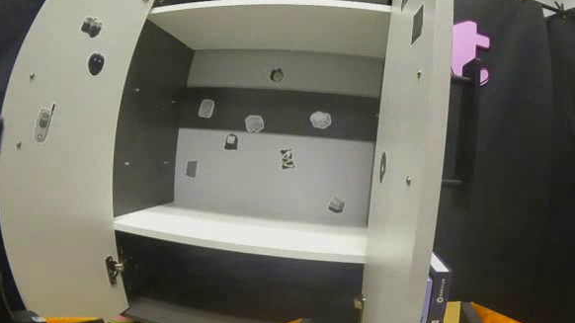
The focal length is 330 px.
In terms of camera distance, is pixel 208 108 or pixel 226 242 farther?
pixel 208 108

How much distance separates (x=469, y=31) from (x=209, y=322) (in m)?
1.283

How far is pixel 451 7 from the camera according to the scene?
210 mm

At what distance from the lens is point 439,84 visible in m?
0.209

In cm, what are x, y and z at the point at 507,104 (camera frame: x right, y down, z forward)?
(75.2, -25.0, 89.5)

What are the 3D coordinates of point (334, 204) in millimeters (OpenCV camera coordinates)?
(115, 122, 767)

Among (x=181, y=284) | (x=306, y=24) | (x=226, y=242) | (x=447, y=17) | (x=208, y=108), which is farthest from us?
(x=208, y=108)

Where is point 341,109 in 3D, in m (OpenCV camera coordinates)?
(0.131, -0.150, 0.777)

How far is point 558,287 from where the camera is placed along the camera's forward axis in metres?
0.704

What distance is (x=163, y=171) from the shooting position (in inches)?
29.20

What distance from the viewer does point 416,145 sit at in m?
0.240

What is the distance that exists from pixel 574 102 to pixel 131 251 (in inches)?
56.63

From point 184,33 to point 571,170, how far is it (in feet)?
4.191

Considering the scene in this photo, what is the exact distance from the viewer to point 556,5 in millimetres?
866

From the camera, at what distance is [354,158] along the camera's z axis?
76.6 cm

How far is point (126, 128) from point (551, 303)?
4.574 ft

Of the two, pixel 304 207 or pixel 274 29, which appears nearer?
pixel 274 29

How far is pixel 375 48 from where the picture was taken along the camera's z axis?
708 mm

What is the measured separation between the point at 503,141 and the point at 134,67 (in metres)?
1.100

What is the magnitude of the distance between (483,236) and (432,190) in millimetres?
901

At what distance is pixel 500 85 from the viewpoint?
90.5cm

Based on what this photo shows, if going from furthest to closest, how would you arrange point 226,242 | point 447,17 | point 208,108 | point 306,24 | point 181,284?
point 208,108
point 181,284
point 306,24
point 226,242
point 447,17

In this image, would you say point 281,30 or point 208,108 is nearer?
point 281,30
